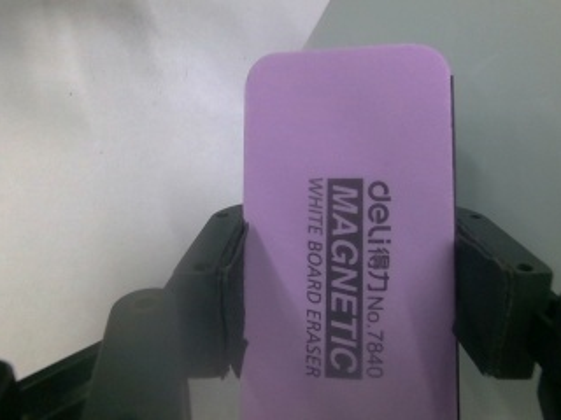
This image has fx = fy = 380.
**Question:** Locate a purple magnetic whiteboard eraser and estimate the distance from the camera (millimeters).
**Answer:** (346, 244), 77 mm

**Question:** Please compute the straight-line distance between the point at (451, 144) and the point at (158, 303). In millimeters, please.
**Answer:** 64

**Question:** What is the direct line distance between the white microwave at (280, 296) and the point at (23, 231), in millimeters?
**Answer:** not in the image

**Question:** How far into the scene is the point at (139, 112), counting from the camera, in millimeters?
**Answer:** 220

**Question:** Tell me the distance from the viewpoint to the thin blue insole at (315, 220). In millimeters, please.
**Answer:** not in this picture

